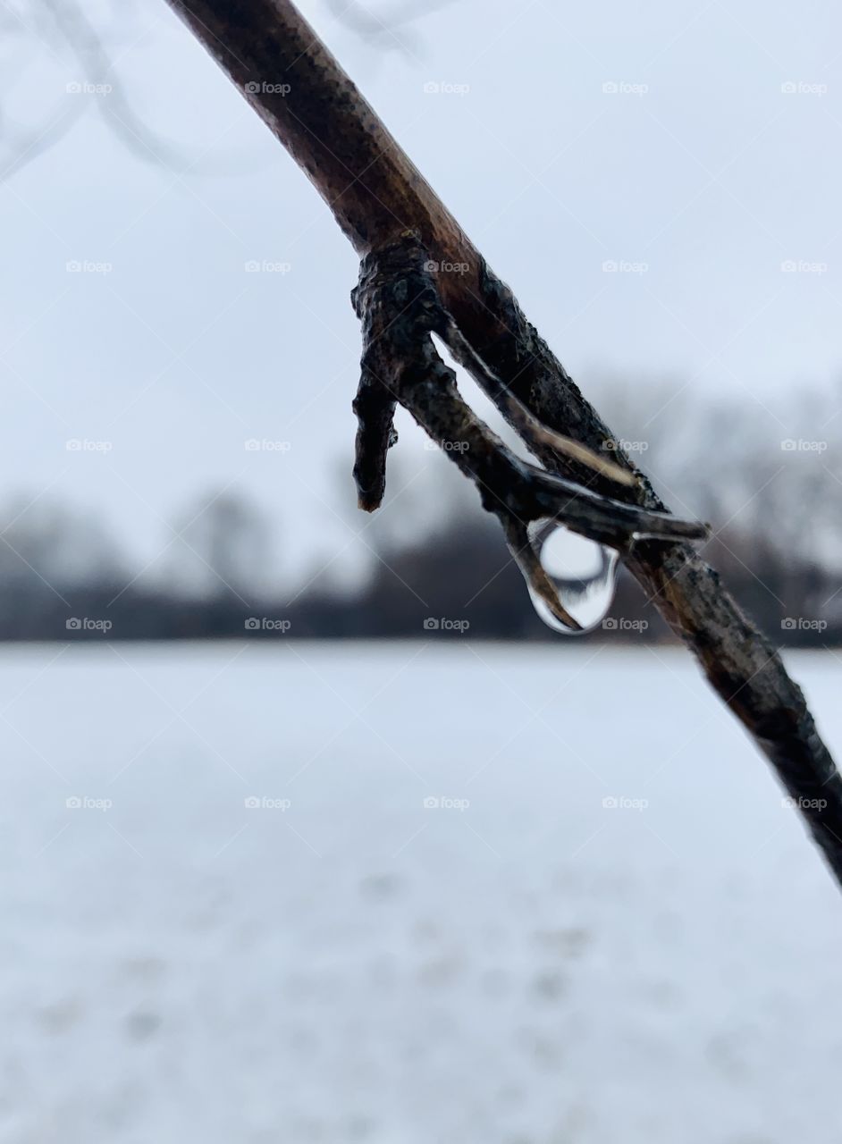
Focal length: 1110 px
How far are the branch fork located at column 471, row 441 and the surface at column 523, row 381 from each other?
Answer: 1.2 cm.
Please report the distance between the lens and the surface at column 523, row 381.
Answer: 6.1 cm.
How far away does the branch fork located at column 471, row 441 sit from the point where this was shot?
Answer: 5.1 cm.
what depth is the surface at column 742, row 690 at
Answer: 5.8 cm.
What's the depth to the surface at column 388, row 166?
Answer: 5.7 cm.
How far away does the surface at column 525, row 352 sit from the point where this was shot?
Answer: 6.1 cm.
